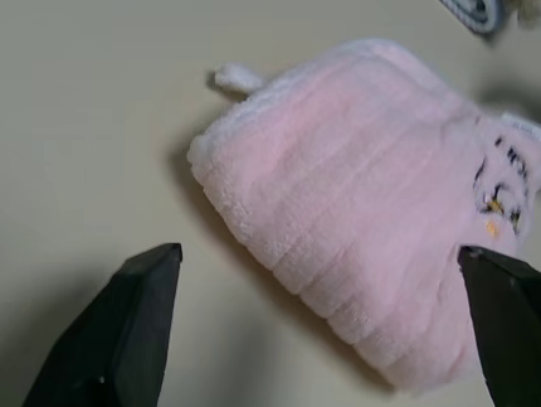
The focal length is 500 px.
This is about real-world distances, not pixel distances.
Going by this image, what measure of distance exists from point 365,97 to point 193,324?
0.112 meters

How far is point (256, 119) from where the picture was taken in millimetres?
179

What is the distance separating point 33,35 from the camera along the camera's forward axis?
18.3 centimetres

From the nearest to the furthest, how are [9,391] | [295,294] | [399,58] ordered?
[9,391] → [295,294] → [399,58]

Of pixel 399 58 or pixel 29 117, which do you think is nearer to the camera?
pixel 29 117

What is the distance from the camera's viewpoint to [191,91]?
0.211 m

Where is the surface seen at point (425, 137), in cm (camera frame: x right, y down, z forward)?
(6.4, -2.7, 20.3)

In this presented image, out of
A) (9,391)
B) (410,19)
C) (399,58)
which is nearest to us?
(9,391)

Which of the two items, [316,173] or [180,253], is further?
[316,173]

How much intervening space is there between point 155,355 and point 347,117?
12.5 centimetres

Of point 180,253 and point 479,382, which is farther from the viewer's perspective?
point 479,382

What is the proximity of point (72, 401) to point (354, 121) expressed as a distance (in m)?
0.150

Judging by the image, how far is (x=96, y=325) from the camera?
84 mm

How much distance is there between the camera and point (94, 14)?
0.671 feet

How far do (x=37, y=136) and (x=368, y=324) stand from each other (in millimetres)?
125

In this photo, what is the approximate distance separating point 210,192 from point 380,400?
3.87 inches

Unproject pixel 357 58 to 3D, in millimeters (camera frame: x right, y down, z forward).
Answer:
(38, -63, 218)

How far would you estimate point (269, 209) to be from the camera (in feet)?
0.558

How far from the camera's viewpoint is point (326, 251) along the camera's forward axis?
167 mm

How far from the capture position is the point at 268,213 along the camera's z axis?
17.0 centimetres

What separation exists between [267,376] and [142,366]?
3.18 inches

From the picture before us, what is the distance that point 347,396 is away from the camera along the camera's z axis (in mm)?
175

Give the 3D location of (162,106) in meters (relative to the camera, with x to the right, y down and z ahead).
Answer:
(-0.043, -0.038, 0.198)
